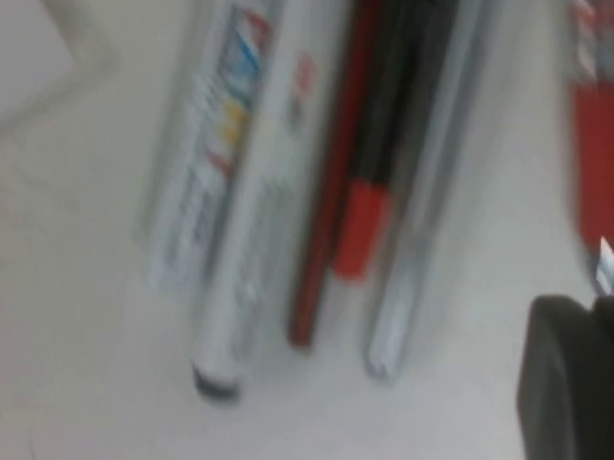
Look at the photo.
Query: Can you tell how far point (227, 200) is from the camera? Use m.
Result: 0.198 meters
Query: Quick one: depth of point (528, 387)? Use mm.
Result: 119 millimeters
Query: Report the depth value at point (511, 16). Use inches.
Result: 7.8 inches
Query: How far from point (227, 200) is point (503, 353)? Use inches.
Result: 3.6 inches
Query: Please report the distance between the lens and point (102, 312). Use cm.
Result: 22.0 centimeters
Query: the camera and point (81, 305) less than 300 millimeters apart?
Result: yes
